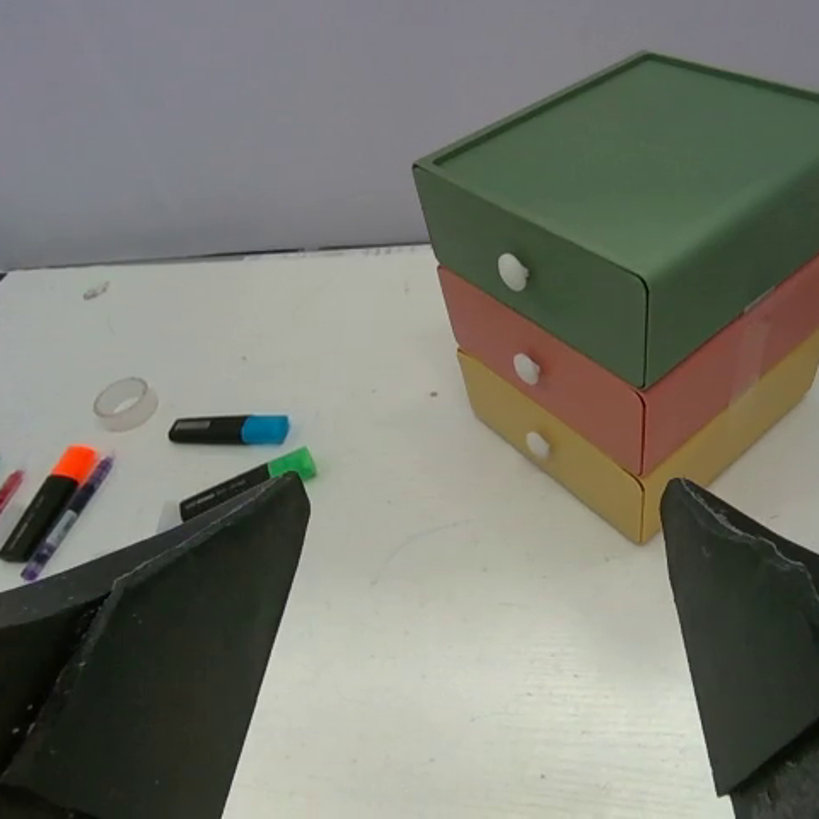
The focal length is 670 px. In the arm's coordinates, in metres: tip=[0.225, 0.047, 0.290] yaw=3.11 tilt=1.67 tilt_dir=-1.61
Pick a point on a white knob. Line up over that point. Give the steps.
White knob: at (516, 273)
Where the gripper would land: below the image
Error right in the image ~ -0.005 m
Error up in the image ~ 0.216 m
Image right, in the arm's axes = (cos(yaw), sin(yaw)) = (cos(3.11), sin(3.11)) = (-1.000, 0.032)
Image up, in the arm's axes = (-sin(yaw), cos(yaw)) = (-0.032, -1.000)
Move = error right * image right + error up * image up = -0.005 * (-1.000, 0.032) + 0.216 * (-0.032, -1.000) = (-0.002, -0.216) m
New position = tip + move = (0.225, 0.047) + (-0.002, -0.216) = (0.223, -0.169) m
Length of the move = sqrt((-0.002)**2 + (-0.216)**2) = 0.216 m
Lined up before moving (within 0.02 m)? 0.216 >= 0.02, so no
